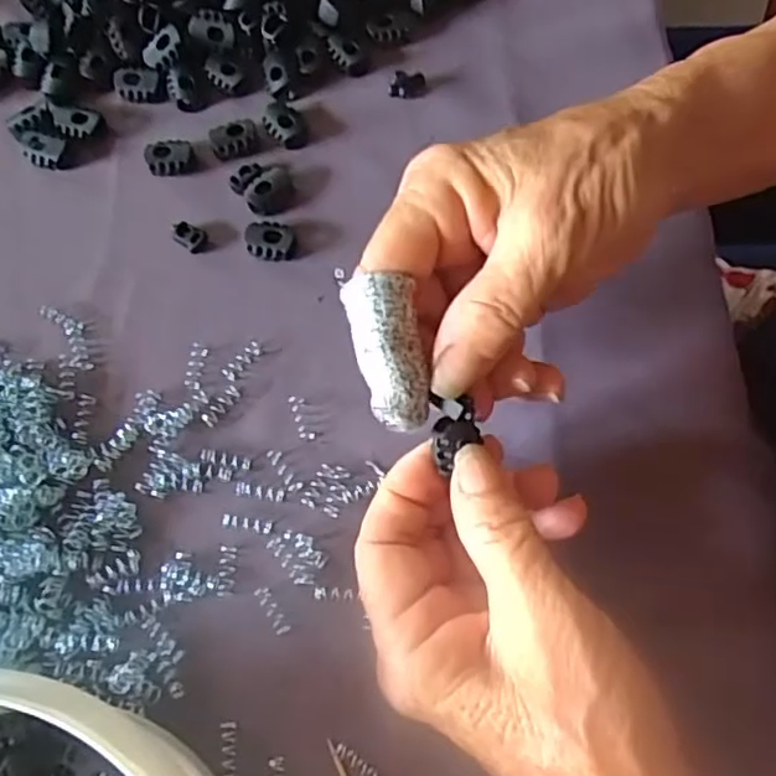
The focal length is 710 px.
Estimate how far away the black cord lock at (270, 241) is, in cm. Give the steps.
Edges: (244, 241), (297, 241)
Physical size: about 2.3 cm
Apparent size = 297 - 244 = 53 px
Distance = focal length * physical size / apparent size = 710 * 2.3 / 53 = 30.8 cm
